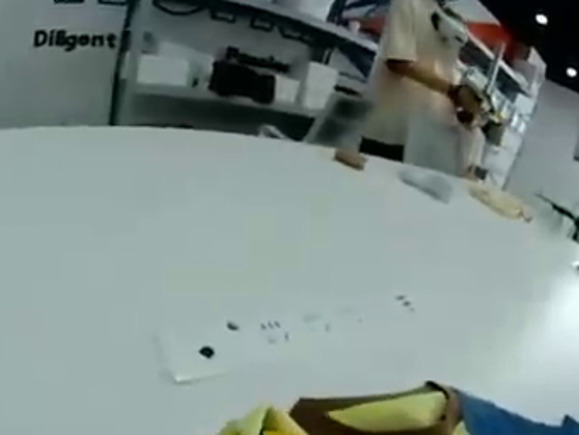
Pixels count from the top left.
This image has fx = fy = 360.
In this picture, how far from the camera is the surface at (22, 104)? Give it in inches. 66.6
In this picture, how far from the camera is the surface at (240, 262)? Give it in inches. 13.5
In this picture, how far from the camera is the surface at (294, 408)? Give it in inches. 7.8
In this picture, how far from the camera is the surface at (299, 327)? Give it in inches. 11.1
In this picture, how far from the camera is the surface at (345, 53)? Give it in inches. 108.3
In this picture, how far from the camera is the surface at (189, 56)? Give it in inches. 67.7
